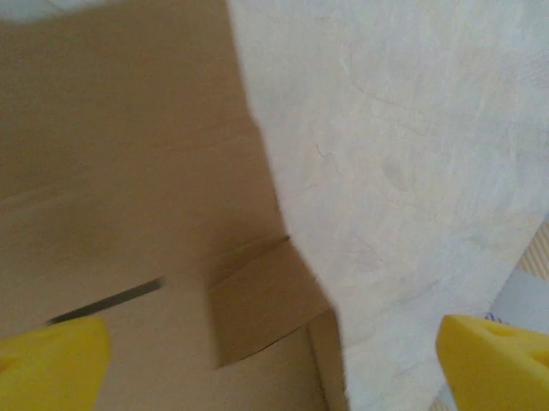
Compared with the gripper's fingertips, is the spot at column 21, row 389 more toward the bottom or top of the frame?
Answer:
bottom
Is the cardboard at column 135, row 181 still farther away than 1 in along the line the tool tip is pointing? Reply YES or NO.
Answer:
YES
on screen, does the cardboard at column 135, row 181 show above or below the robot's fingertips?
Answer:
above
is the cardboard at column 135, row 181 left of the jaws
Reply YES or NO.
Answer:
YES
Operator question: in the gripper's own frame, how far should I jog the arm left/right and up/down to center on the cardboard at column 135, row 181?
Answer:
left by 2.0 in / up by 1.0 in
